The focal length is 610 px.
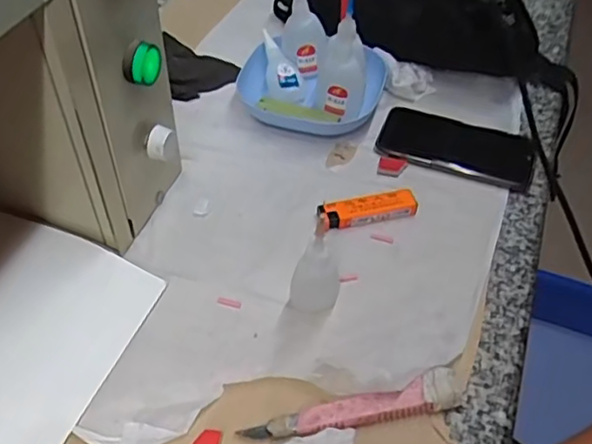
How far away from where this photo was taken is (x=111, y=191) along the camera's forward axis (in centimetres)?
43.3

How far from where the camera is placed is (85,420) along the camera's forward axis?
38.4 cm

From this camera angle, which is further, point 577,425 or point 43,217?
point 577,425

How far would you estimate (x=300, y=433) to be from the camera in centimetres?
38.1

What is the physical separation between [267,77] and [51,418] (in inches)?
14.72

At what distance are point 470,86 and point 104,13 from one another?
0.397 m

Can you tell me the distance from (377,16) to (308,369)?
399 mm

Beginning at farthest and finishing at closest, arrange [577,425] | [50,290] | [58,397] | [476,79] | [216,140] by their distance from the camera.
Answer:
[577,425] → [476,79] → [216,140] → [50,290] → [58,397]

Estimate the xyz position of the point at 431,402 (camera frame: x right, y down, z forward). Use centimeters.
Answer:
(8.6, 11.5, 39.2)

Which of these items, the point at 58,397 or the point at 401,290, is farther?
the point at 401,290

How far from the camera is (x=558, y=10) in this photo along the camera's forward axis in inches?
28.81

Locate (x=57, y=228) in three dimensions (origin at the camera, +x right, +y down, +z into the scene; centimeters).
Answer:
(-18.7, 0.5, 46.8)

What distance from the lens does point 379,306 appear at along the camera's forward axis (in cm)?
45.1

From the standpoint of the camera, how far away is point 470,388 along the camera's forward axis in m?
0.412

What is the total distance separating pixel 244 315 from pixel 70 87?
0.198 metres

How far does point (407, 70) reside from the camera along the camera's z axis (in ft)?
2.024

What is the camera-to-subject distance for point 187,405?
15.51 inches

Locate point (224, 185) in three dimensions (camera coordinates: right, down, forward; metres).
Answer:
(-0.062, -0.032, 0.524)

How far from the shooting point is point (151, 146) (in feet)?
1.469

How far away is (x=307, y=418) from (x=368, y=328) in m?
0.083

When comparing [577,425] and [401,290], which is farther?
[577,425]

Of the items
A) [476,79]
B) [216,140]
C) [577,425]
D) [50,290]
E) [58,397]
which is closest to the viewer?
[58,397]

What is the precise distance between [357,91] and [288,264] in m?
0.200
